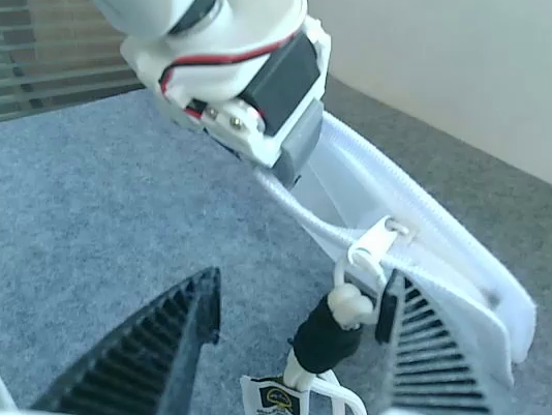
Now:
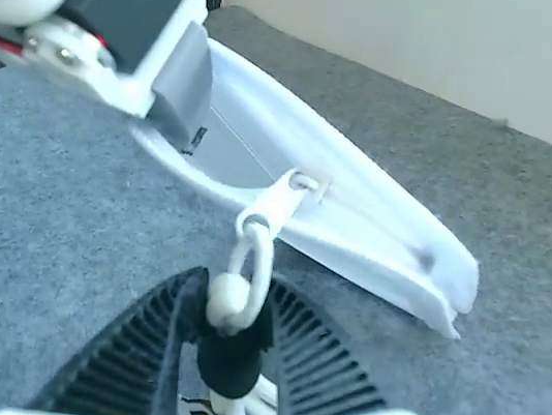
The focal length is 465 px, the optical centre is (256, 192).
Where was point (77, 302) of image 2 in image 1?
hidden
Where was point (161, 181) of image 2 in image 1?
[234, 213]
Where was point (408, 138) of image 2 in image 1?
[466, 194]
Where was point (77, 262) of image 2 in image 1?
[158, 277]
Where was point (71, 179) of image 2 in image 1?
[155, 203]
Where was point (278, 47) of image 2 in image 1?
[343, 99]
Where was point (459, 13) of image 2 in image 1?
[522, 82]
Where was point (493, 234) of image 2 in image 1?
[547, 292]
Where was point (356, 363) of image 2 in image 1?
on the gripper
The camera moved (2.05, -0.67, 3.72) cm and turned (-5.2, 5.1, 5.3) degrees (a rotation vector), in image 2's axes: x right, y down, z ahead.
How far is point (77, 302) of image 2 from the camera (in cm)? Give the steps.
Match in image 1: hidden, so can't triangulate
Estimated depth ≈ 29.2 cm
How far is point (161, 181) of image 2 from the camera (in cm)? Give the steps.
Match in image 1: (234, 213)
Lens distortion: small
Corrected for the turn = (234, 213) rotated by (5.2, -5.1, -5.3) degrees = (192, 175)
Shift in x = 192 - 161 = 31 px
Pixels from centre = 192 - 256 = -64 px
Depth = (focal length · move right - pixels from centre · move ahead) / shift = (465 · 2.05 - (-64) · 3.72) / 31 = (953.25 - (-238.08)) / 31 = 1191.33 / 31 = 38.4 cm
